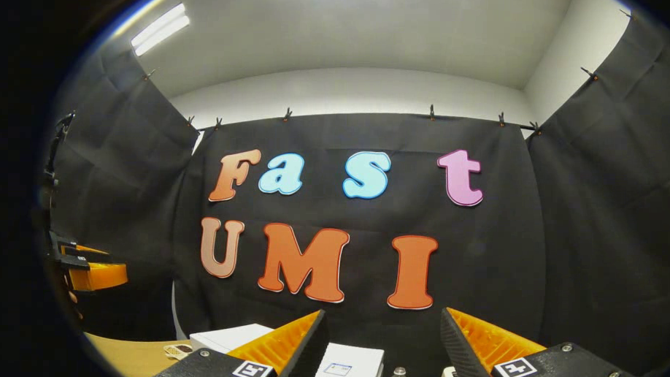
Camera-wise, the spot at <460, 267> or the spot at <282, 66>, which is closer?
the spot at <460, 267>

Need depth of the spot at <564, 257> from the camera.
48.5 cm

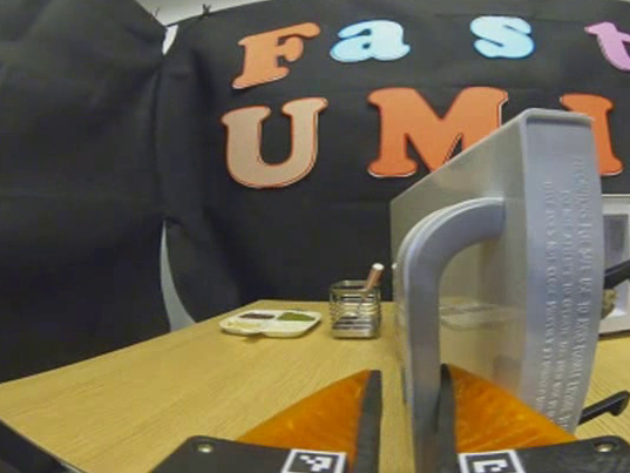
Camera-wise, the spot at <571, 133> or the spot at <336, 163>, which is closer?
the spot at <571, 133>

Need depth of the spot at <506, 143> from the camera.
11.3 cm

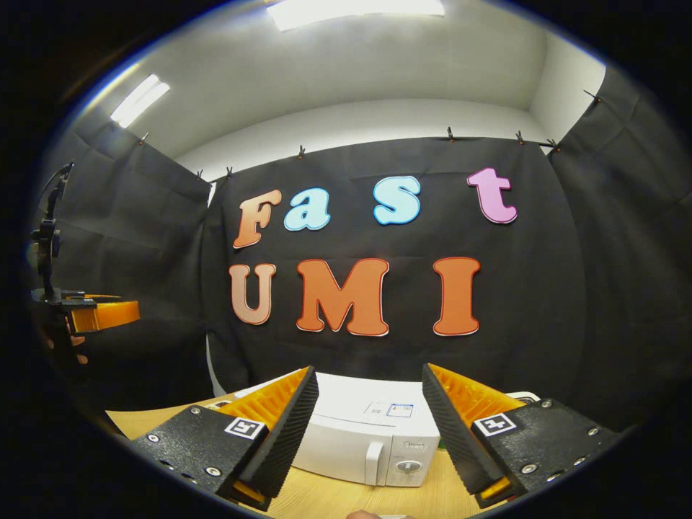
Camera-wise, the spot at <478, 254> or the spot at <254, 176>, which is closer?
the spot at <478, 254>

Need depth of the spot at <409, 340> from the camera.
69.8 cm

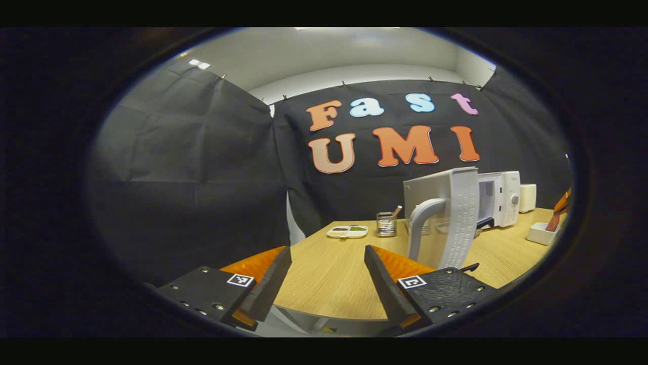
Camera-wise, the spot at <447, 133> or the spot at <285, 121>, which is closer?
the spot at <447, 133>

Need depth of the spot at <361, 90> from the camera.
101.8 cm

